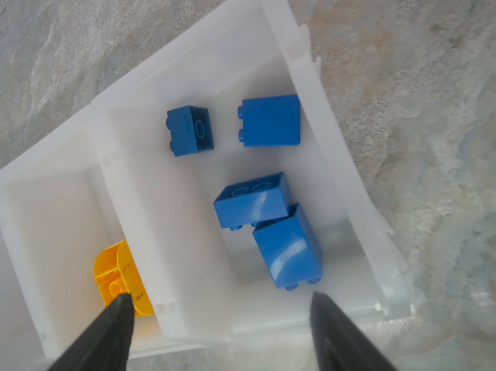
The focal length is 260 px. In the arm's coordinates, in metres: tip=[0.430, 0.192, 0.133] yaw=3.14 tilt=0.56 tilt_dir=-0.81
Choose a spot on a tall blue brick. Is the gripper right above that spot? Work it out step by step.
Tall blue brick: pixel (288, 244)
Spot straight below the gripper: (269, 234)
Gap right in the image: about 0.012 m
Gap up in the image: about -0.005 m
Image right, in the arm's axes = (cos(yaw), sin(yaw)) = (cos(3.14), sin(3.14)) = (-1.000, 0.002)
Image up, in the arm's axes = (-sin(yaw), cos(yaw)) = (-0.002, -1.000)
Move = gap right * image right + gap up * image up = 0.012 * (-1.000, 0.002) + (-0.005) * (-0.002, -1.000) = (-0.012, 0.005) m
New position = tip + move = (0.430, 0.192) + (-0.012, 0.005) = (0.418, 0.197) m
Distance to move = sqrt((-0.012)^2 + 0.005^2) = 0.013 m
Lined up (within 0.02 m)? 0.013 < 0.02, so yes
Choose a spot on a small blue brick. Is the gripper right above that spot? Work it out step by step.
Small blue brick: pixel (188, 120)
Spot straight below the gripper: (269, 234)
Gap right in the image: about -0.057 m
Gap up in the image: about 0.072 m
Image right, in the arm's axes = (cos(yaw), sin(yaw)) = (cos(3.14), sin(3.14)) = (-1.000, 0.002)
Image up, in the arm's axes = (-sin(yaw), cos(yaw)) = (-0.002, -1.000)
Move = gap right * image right + gap up * image up = -0.057 * (-1.000, 0.002) + 0.072 * (-0.002, -1.000) = (0.057, -0.072) m
New position = tip + move = (0.430, 0.192) + (0.057, -0.072) = (0.487, 0.120) m
Distance to move = sqrt(0.057^2 + (-0.072)^2) = 0.092 m
Lined up (within 0.02 m)? 0.092 >= 0.02, so no
